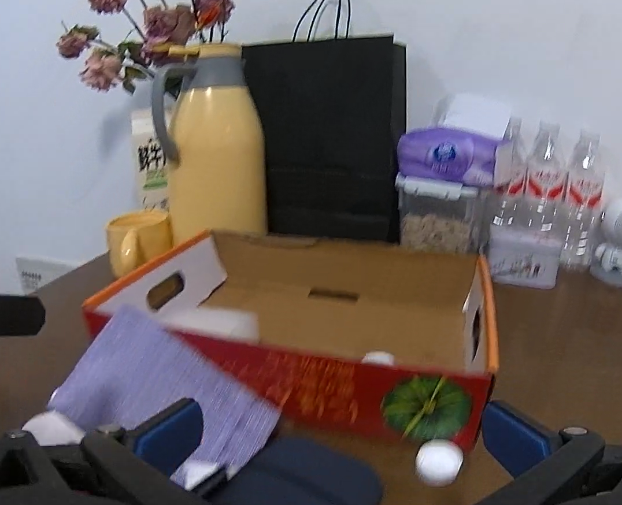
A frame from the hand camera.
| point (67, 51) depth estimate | 64 centimeters |
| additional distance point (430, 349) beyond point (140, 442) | 30 centimeters |
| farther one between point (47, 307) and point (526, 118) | point (526, 118) |
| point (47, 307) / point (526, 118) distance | 74 centimeters |
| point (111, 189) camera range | 95 centimeters |
